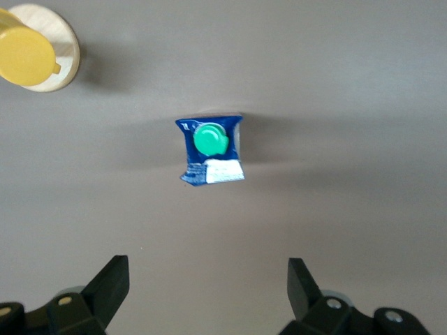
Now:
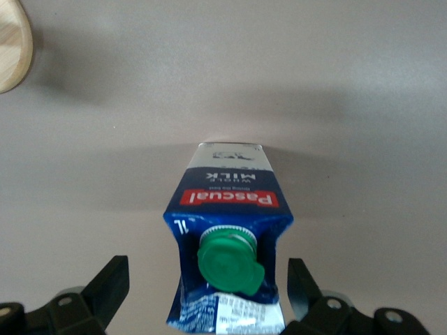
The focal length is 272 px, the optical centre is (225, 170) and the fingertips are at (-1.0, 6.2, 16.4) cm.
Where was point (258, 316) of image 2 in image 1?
[228, 169]
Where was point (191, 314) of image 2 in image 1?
[193, 172]
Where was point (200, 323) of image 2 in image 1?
[198, 179]
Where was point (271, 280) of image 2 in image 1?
[233, 147]
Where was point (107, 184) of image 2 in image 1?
[132, 149]
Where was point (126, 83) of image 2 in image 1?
[142, 76]
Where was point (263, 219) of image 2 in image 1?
[227, 119]
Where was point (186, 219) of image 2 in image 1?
[187, 122]
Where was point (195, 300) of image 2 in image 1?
[194, 162]
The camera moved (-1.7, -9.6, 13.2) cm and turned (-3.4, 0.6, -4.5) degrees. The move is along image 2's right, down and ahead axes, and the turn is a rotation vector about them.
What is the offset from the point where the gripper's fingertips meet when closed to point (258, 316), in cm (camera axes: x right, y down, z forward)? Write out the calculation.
In image 1: (228, 169)
Lens distortion: small
With the camera's turn undone = (228, 169) rotated by (3.4, -0.6, 4.5) degrees = (226, 153)
Disparity in y = 153 − 316 = -163 px
Pixels from centre = 153 − 170 = -17 px
Depth = (focal length × move down − pixels from centre × move ahead) / disparity = (272 × (-9.6) − (-17) × 13.2) / (-163) = (-2611.2 − (-224.4)) / (-163) = -2386.8 / (-163) = 14.6 cm
Right of the camera = (x − centre x) × depth / focal length = (258 − 225) × 14.6 / 272 = 1.8 cm
Down from the camera = (y − centre y) × depth / focal length = (316 − 170) × 14.6 / 272 = 7.8 cm
From the fingertips = (right, down, depth) − fingertips = (1.8, 7.8, 14.6) − (-1.0, 6.2, 16.4) = (2.8, 1.6, -1.8) cm
Is that point where the fingertips would close? maybe
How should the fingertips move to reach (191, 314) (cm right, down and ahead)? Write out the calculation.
In image 1: (193, 172)
Lens distortion: small
With the camera's turn undone = (193, 172) rotated by (3.4, -0.6, 4.5) degrees = (191, 153)
Disparity in y = 153 − 314 = -161 px
Pixels from centre = 153 − 170 = -17 px
Depth = (focal length × move down − pixels from centre × move ahead) / disparity = (272 × (-9.6) − (-17) × 13.2) / (-161) = (-2611.2 − (-224.4)) / (-161) = -2386.8 / (-161) = 14.8 cm
Right of the camera = (x − centre x) × depth / focal length = (191 − 225) × 14.8 / 272 = -1.9 cm
Down from the camera = (y − centre y) × depth / focal length = (314 − 170) × 14.8 / 272 = 7.8 cm
From the fingertips = (right, down, depth) − fingertips = (-1.9, 7.8, 14.8) − (-1.0, 6.2, 16.4) = (-0.9, 1.6, -1.6) cm
Is that point where the fingertips would close? maybe
